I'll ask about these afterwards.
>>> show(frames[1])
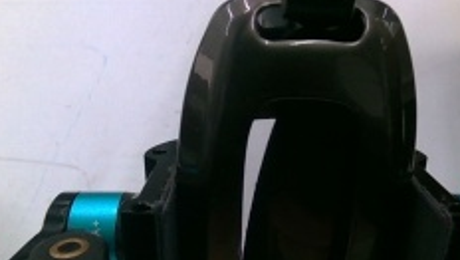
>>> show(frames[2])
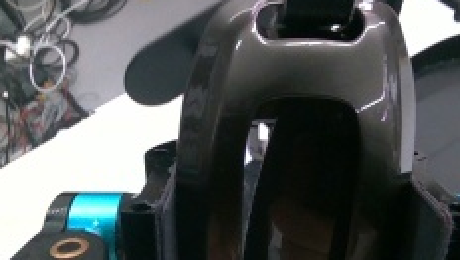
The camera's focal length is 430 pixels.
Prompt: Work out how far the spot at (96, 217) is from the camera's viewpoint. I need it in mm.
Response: 78

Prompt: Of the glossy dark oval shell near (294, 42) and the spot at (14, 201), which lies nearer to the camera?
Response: glossy dark oval shell near (294, 42)

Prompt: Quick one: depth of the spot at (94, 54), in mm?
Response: 1295

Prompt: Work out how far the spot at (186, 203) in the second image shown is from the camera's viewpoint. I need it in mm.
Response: 81

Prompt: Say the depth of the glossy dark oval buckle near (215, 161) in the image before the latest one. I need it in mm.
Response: 76

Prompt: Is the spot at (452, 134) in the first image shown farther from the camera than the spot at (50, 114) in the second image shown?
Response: No

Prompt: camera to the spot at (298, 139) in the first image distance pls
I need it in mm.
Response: 77

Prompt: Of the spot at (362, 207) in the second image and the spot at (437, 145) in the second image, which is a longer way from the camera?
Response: spot at (437, 145) in the second image

